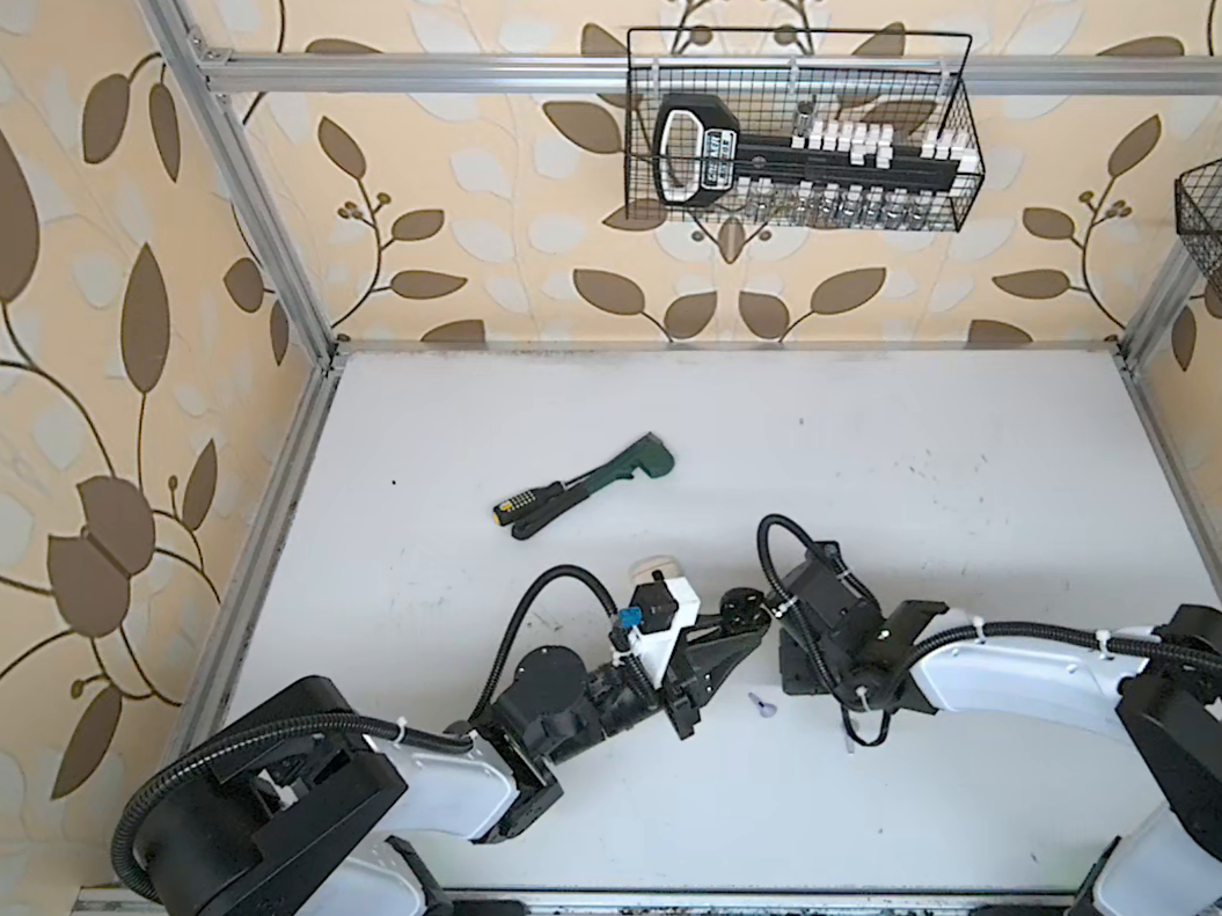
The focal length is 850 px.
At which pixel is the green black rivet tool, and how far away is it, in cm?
(649, 456), 108.7 cm
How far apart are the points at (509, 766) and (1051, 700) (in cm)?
39.0
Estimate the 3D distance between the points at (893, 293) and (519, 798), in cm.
83.5
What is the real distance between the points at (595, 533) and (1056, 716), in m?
0.600
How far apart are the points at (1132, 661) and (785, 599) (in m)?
0.275
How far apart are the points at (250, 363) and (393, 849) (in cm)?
66.6
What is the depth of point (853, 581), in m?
0.816
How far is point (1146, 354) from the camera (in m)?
1.231
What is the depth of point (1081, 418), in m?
1.146
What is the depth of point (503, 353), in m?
1.222
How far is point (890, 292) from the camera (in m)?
1.188
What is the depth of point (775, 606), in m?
0.722
